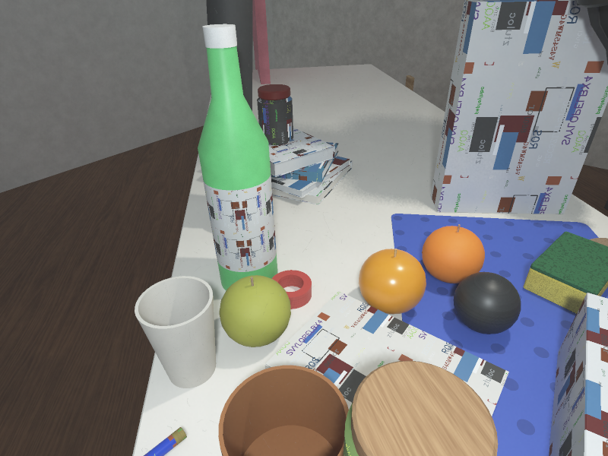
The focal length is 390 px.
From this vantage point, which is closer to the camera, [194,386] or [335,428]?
[335,428]

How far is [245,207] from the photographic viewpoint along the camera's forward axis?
0.43m

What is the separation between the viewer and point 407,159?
851mm

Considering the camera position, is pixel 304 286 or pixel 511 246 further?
pixel 511 246

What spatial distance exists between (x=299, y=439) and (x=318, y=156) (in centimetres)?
49.0

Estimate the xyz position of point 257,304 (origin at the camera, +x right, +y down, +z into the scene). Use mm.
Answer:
(-46, 76, 390)

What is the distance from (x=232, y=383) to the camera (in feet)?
1.28

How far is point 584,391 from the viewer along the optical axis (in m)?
0.28

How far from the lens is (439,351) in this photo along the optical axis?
0.38m

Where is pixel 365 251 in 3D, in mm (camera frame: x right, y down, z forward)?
(90, 34, 571)

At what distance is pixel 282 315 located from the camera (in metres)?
0.40

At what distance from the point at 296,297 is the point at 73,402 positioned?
124.5 centimetres

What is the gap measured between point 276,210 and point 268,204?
0.749ft

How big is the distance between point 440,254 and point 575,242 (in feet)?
0.63

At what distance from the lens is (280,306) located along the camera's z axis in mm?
401

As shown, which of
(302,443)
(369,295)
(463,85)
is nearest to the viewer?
(302,443)

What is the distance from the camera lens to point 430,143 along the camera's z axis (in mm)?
927
